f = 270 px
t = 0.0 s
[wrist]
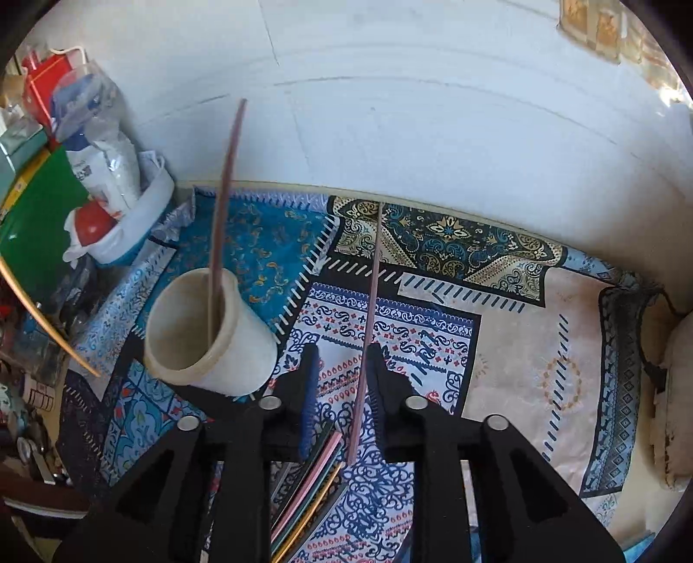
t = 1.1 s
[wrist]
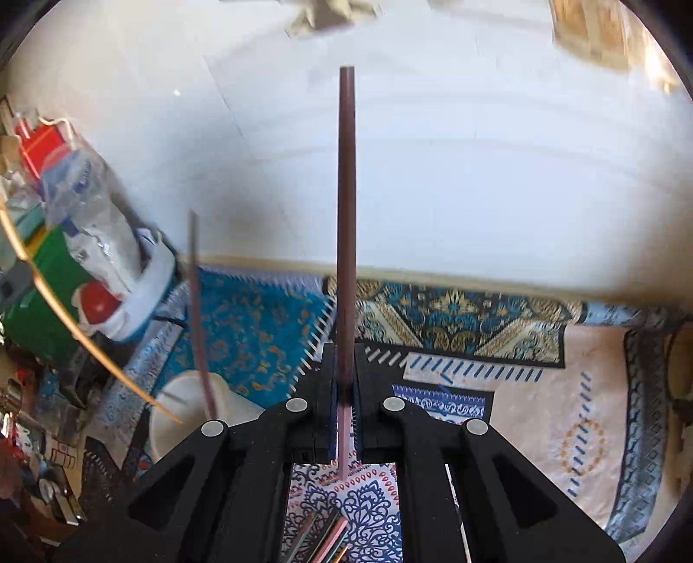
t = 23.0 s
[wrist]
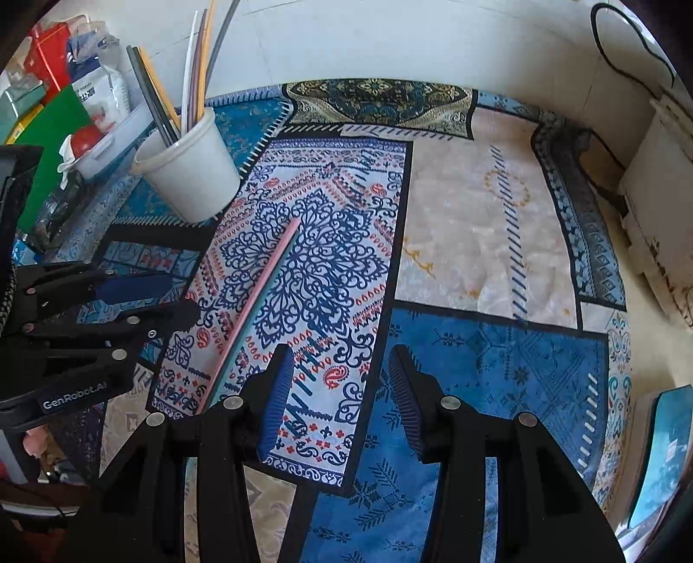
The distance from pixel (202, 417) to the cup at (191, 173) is 21.0 cm.
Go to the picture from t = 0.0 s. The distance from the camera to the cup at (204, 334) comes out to 21.6 cm.
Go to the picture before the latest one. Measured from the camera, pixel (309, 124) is 15.7 cm away.
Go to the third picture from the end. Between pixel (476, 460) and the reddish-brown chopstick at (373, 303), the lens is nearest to pixel (476, 460).
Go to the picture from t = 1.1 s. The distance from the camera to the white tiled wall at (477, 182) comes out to 14.8 cm.
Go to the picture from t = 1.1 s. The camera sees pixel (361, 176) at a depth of 18.0 cm.
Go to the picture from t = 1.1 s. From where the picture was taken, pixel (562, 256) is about 15.4 cm away.
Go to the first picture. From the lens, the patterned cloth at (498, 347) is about 21.3 cm away.
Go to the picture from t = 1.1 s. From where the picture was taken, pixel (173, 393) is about 18.3 cm away.
